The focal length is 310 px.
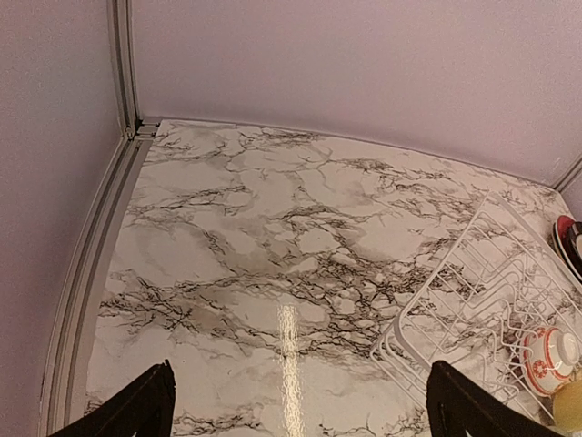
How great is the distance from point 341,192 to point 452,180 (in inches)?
10.82

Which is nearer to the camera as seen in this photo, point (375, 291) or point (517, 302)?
point (375, 291)

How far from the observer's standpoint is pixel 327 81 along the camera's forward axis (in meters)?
0.50

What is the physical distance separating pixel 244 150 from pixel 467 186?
1.519ft

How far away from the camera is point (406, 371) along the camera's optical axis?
0.32 m

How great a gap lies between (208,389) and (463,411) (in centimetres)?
27.2

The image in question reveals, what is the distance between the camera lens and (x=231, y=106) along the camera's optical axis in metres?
0.53

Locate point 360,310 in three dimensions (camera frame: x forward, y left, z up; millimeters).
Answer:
(363, -79, -106)

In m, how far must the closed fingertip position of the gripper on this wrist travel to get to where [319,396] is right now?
0.24

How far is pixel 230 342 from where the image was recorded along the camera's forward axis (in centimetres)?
30.7

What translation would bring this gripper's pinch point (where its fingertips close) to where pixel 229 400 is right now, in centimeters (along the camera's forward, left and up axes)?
(17.7, 6.9, -12.3)

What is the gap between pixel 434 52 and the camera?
0.45m

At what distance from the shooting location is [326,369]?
1.019ft

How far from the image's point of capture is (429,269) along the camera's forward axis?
0.43 meters

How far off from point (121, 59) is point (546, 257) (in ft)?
2.98

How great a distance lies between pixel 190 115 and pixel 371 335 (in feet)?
1.58

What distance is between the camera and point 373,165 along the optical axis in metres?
0.54

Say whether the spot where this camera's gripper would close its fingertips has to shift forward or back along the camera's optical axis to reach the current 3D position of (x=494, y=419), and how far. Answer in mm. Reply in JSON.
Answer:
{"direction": "back", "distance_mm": 40}

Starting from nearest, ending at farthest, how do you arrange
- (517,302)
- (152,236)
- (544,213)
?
(152,236) < (517,302) < (544,213)

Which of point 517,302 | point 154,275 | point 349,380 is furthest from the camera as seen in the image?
point 517,302

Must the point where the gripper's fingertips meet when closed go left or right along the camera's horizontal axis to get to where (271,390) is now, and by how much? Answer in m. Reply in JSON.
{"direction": "left", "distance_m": 0.027}

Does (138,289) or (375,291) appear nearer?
(138,289)

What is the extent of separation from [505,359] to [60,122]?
690 millimetres

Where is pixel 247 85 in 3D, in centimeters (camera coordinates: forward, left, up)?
(49.5, 8.6, 24.3)

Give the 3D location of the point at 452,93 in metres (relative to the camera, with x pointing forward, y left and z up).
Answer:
(0.515, -0.307, 0.259)

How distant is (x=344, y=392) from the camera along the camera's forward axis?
0.973ft

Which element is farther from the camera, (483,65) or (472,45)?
(483,65)
